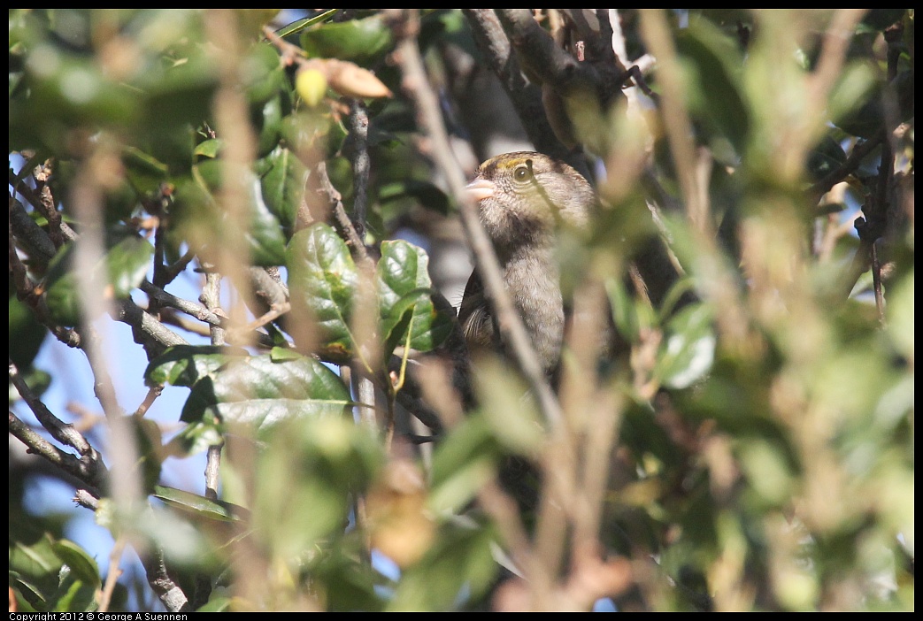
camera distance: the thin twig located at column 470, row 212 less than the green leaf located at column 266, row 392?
yes
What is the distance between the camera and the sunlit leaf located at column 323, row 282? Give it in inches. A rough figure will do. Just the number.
14
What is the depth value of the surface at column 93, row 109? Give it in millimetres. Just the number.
289
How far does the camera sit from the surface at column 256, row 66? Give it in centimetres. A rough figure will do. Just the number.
32
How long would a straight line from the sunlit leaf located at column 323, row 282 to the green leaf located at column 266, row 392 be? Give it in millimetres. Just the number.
33
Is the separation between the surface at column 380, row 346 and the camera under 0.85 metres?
yes
